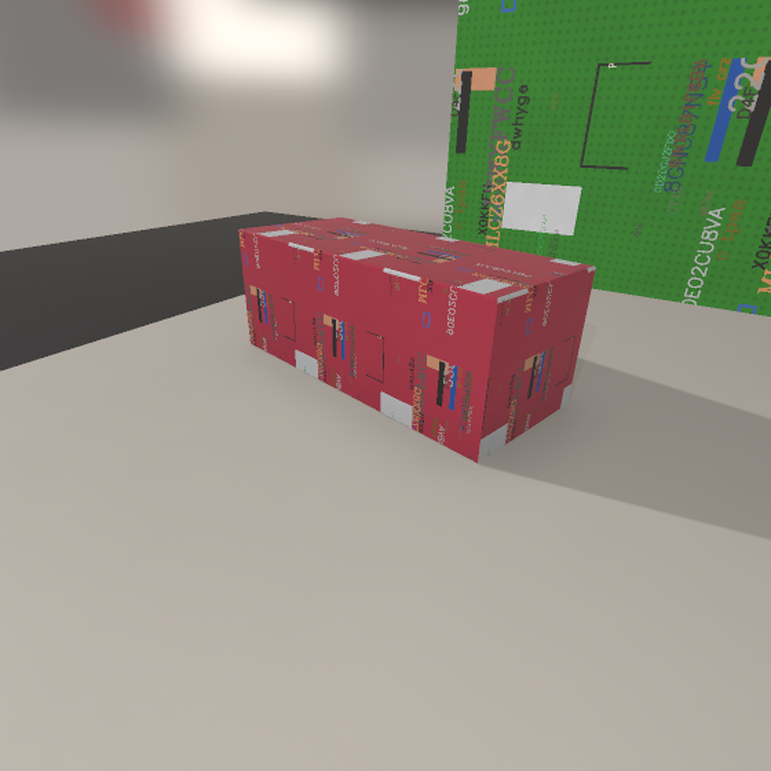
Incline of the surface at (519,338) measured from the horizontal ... 90°
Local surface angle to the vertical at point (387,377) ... 0°
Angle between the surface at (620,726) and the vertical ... 90°
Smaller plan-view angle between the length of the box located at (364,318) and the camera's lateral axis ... 46°
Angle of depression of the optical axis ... 27°
